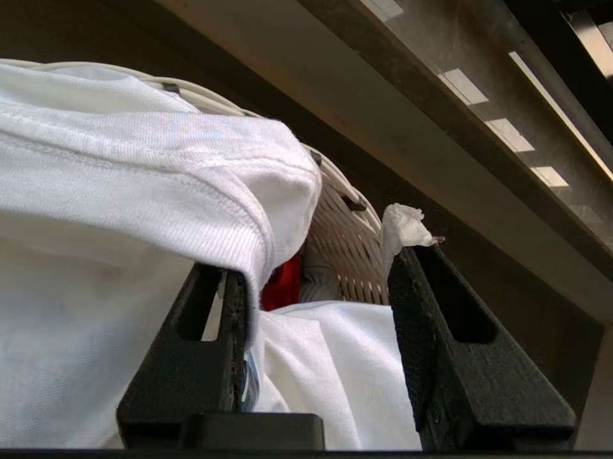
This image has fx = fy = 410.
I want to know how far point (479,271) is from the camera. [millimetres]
869 mm
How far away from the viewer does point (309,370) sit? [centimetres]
18.9 cm
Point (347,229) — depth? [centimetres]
24.7 cm
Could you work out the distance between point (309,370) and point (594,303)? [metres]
0.978 m
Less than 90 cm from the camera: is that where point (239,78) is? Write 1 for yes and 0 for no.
1
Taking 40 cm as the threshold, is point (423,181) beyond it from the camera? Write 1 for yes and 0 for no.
1
